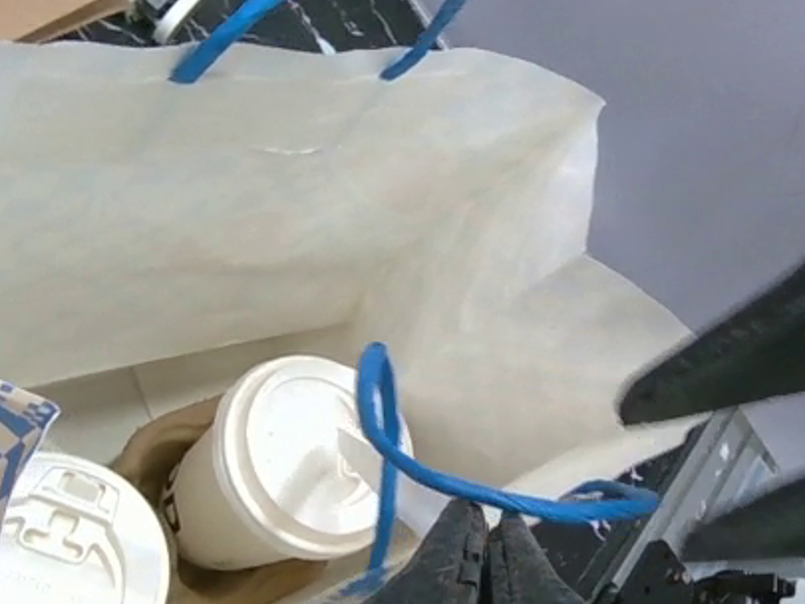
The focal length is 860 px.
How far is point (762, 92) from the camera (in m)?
0.631
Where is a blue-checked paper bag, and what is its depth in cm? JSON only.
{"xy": [82, 231], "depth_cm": 27.5}
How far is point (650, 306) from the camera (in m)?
0.310
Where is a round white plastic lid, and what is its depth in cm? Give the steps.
Pixel: (287, 410)
Edges: (275, 361), (311, 556)
Apparent size = sqrt((311 - 275)^2 + (556 - 361)^2) = 198 px
Actual size: about 8.3 cm
Distance from the camera = focal length * actual size / apparent size = 860 * 8.3 / 198 = 36.1 cm
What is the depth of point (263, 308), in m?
0.409
